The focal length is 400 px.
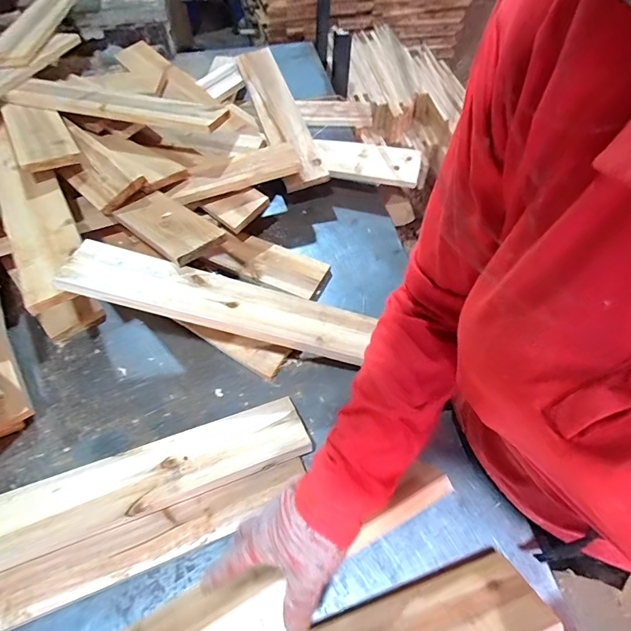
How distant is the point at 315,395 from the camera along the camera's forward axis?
533 millimetres

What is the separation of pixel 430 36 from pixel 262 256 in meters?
2.015

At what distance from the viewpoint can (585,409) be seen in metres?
0.184

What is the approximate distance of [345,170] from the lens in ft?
2.372

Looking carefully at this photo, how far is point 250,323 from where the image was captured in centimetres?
48.1

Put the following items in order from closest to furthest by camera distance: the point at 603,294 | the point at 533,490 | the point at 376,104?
the point at 603,294 → the point at 533,490 → the point at 376,104

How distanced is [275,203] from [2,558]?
2.006ft

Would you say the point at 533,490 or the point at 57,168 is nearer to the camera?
the point at 533,490

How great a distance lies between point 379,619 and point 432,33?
2.436 meters

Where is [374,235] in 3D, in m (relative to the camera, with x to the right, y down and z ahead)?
(0.103, -0.142, 0.705)

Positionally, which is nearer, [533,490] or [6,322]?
[533,490]

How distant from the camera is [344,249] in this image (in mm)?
690

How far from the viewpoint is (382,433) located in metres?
0.335

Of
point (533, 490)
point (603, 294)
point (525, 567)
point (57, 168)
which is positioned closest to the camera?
point (603, 294)

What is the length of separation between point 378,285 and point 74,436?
18.47 inches

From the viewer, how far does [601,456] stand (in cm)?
18.7

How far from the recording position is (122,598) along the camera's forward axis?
40.5 centimetres

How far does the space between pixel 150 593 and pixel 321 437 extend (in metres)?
0.238

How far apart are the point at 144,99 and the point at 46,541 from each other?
672 millimetres

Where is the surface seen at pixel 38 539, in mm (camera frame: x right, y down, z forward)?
(-268, 217, 387)

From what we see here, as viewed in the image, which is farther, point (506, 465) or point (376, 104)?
point (376, 104)

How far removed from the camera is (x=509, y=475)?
405mm

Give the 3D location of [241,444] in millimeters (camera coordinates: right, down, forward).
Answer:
(-86, 149, 461)
